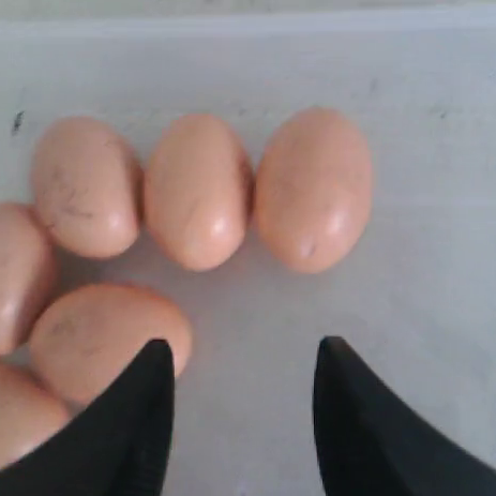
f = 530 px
Checking alignment with the brown egg located at (313, 195): does the arm go left or right?
right
In gripper-forward terms, how far away is the brown egg located at (313, 195) from the tips in millimetres? A rough figure will do.
71 mm
State the up/down offset of the brown egg located at (313, 195) from the gripper's pointing line in the gripper's own frame. (Unit: millimetres) A rough figure will do.
up 22 mm
